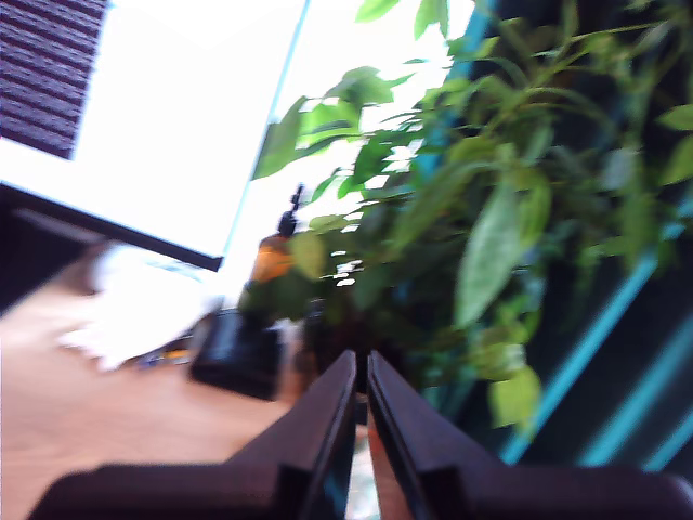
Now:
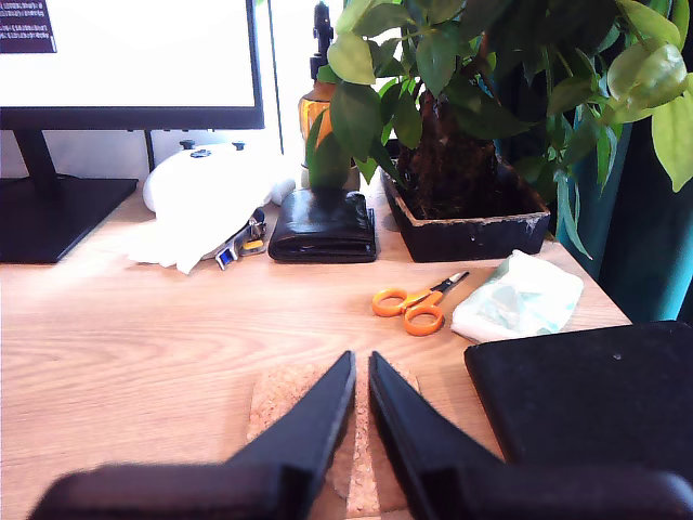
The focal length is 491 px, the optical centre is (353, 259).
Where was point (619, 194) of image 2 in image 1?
[477, 390]
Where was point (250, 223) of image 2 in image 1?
[180, 336]
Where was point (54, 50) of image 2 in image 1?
[69, 158]
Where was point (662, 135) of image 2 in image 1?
[503, 389]
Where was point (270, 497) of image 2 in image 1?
on the gripper
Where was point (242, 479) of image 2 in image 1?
on the gripper
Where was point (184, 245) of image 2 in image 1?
[116, 342]
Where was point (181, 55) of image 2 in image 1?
[177, 203]
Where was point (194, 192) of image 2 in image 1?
[141, 294]
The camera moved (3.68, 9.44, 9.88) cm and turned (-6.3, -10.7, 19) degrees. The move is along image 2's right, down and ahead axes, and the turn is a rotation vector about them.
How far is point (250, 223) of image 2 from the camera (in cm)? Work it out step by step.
Same point in image 1: (180, 336)
Lens distortion: small
Corrected for the turn = (180, 336) rotated by (6.3, 10.7, -19) degrees = (302, 315)
Disparity in y = 315 - 223 = 92 px
Pixels from centre = 315 - 259 = 56 px
Depth = (focal length * move down - pixels from centre * move ahead) / disparity = (491 * 9.44 - 56 * 9.88) / 92 = (4635.04 - 553.28) / 92 = 4081.76 / 92 = 44.4 cm
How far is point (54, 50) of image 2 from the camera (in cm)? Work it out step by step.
Same point in image 1: (69, 158)
Lens distortion: small
Corrected for the turn = (69, 158) rotated by (6.3, 10.7, -19) degrees = (152, 191)
Disparity in y = 191 - 50 = 141 px
Pixels from centre = 191 - 259 = -68 px
Depth = (focal length * move down - pixels from centre * move ahead) / disparity = (491 * 9.44 - (-68) * 9.88) / 141 = (4635.04 - (-671.84)) / 141 = 5306.88 / 141 = 37.6 cm
